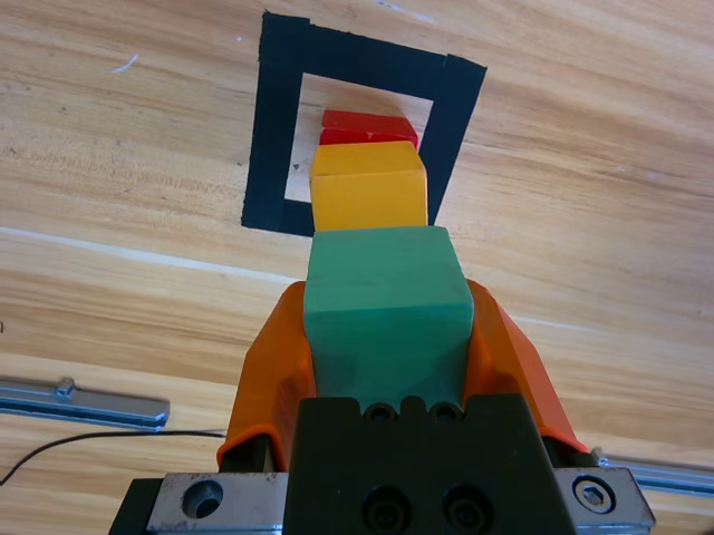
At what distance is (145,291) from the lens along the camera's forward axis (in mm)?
256

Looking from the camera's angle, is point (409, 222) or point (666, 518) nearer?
point (409, 222)

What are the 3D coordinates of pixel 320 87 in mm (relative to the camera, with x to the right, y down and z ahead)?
(-16, -85, 203)

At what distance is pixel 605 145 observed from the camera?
22.0 centimetres

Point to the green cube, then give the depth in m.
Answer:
(385, 299), 0.108 m

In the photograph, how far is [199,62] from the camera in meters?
0.197

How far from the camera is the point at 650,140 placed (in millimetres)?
220

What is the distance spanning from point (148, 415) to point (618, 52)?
33.5cm

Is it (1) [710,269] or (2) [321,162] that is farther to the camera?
(1) [710,269]

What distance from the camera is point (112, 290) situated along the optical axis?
0.255 meters

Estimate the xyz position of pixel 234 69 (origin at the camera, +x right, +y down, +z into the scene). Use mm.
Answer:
(-55, -92, 198)

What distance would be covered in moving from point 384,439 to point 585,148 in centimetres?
20.6

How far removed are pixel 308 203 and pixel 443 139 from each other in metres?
0.076

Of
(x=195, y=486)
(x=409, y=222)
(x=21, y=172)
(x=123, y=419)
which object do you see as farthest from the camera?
(x=123, y=419)

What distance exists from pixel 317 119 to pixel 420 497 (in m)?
0.183

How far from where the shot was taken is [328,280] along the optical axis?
11.5cm

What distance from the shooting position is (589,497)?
0.074 metres

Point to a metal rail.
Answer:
[78, 402]

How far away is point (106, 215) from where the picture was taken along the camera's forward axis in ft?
0.760
